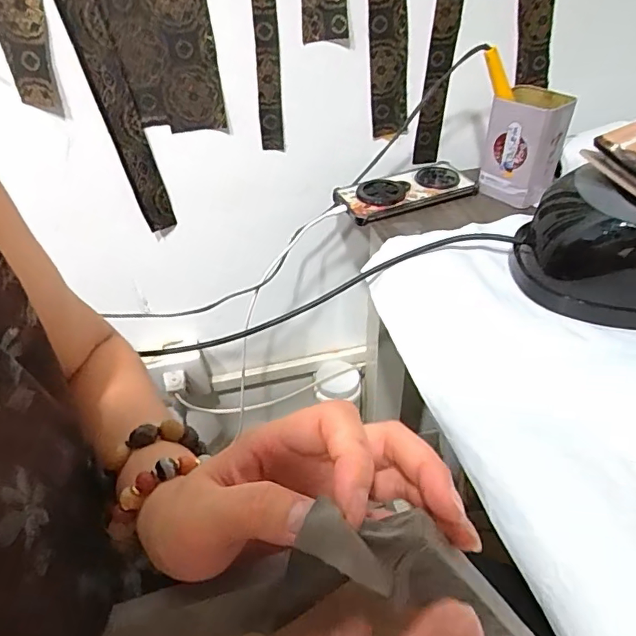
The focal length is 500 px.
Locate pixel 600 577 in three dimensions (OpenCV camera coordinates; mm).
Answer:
(162, 149, 290)

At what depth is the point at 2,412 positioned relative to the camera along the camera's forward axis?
0.762ft

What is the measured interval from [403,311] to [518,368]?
0.438 ft

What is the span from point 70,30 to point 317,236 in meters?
0.364

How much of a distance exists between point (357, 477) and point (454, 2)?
0.559m

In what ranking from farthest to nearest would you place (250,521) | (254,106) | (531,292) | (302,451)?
1. (254,106)
2. (531,292)
3. (302,451)
4. (250,521)

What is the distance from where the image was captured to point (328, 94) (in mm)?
581

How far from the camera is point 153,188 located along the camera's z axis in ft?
1.993

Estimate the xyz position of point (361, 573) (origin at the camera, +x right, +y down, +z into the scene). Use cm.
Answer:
(1.5, 8.6, 17.0)

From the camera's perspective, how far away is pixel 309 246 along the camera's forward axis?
0.719 metres

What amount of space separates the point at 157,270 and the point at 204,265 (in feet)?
0.207

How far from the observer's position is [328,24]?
532mm

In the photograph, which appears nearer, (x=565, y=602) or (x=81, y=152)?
(x=565, y=602)

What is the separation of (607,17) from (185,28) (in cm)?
48.1

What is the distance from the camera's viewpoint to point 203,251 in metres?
0.670

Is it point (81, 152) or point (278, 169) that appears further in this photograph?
point (278, 169)

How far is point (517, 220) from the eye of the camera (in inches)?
22.17

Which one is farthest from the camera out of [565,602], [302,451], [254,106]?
[254,106]

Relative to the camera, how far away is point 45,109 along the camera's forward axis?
52.7 centimetres

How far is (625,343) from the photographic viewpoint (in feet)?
1.372

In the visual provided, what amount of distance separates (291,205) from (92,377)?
0.373 m

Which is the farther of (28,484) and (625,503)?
(625,503)

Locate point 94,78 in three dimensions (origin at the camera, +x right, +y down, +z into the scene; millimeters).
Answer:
(-230, -246, 517)
